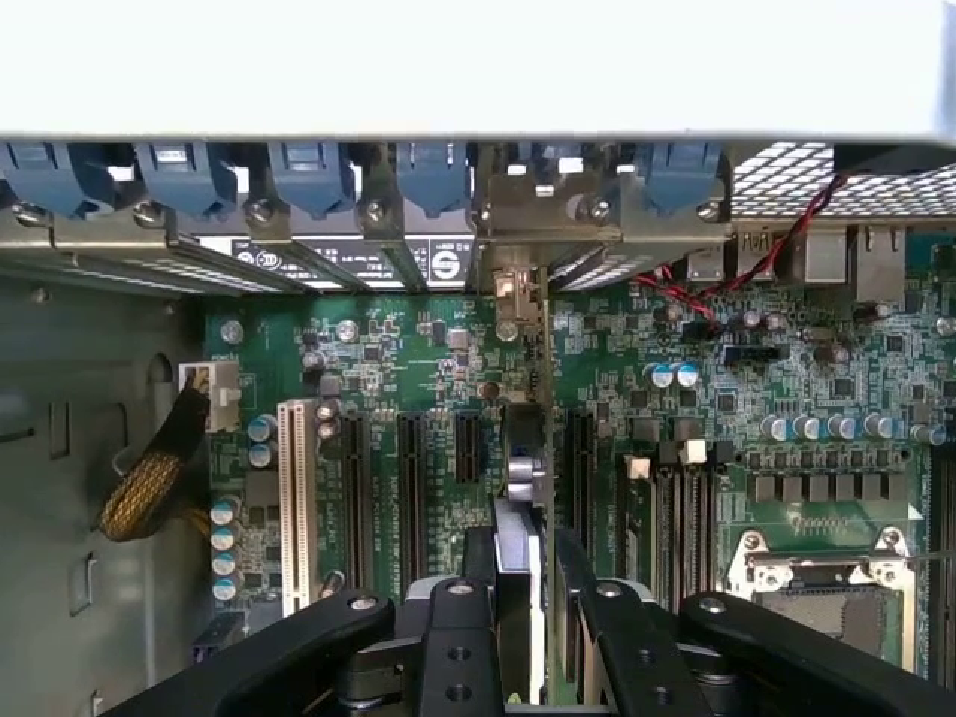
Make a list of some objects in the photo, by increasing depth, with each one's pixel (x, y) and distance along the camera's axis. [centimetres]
1. blue plastic latch: [64, 179], 9.1 cm
2. blue plastic latch: [315, 178], 9.3 cm
3. blue plastic latch: [197, 181], 9.3 cm
4. blue plastic latch: [433, 177], 9.5 cm
5. blue plastic latch: [678, 177], 9.5 cm
6. blue plastic latch: [542, 160], 10.5 cm
7. black cable bundle: [141, 504], 14.7 cm
8. white power connector: [224, 393], 19.5 cm
9. white expansion slot: [296, 418], 20.2 cm
10. black expansion slot: [411, 426], 20.8 cm
11. blue silver capacitor: [263, 454], 20.9 cm
12. blue silver capacitor: [263, 427], 21.0 cm
13. blue silver capacitor: [687, 375], 21.2 cm
14. black expansion slot: [466, 423], 21.2 cm
15. blue silver capacitor: [660, 377], 21.2 cm
16. black expansion slot: [356, 474], 21.3 cm
17. black expansion slot: [578, 450], 21.4 cm
18. green motherboard: [811, 408], 22.2 cm

